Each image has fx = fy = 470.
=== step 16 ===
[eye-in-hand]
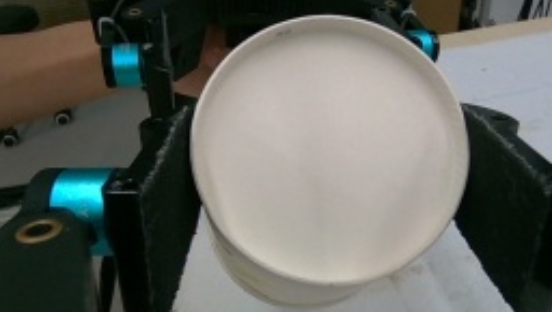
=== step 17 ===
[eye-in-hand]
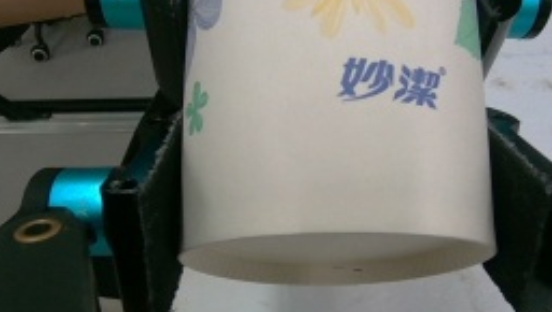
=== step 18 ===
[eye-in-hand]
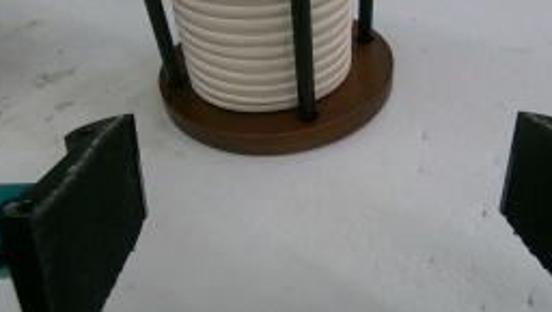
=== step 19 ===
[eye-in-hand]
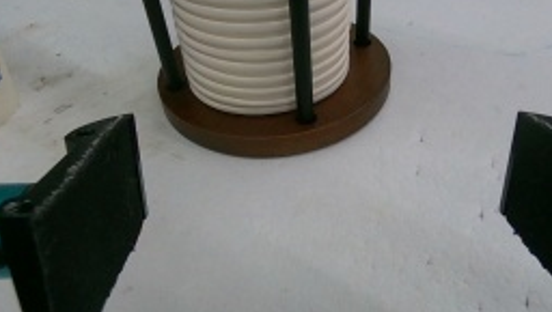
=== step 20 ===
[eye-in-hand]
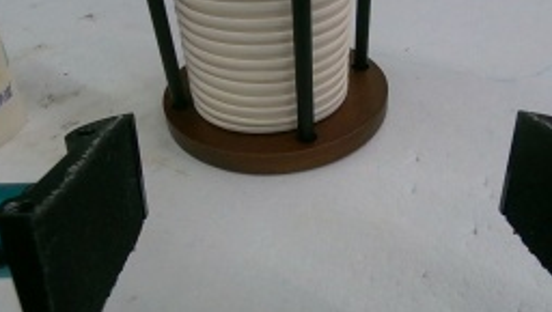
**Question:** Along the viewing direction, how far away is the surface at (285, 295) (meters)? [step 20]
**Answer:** 0.147

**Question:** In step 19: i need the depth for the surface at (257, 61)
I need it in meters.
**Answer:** 0.172

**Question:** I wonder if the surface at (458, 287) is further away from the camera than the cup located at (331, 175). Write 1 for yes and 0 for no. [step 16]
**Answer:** 1

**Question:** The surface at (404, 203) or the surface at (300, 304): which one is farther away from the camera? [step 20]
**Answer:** surface at (404, 203)

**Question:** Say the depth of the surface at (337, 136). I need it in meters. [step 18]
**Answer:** 0.186

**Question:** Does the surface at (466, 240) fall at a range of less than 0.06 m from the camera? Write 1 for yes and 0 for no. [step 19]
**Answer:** 0

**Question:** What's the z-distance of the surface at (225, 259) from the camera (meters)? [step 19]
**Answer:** 0.152

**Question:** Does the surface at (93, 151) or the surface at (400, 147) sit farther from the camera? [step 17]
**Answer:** surface at (93, 151)

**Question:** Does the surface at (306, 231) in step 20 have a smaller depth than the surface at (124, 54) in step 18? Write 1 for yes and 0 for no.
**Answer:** 1

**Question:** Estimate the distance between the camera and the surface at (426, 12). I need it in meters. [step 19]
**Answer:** 0.267

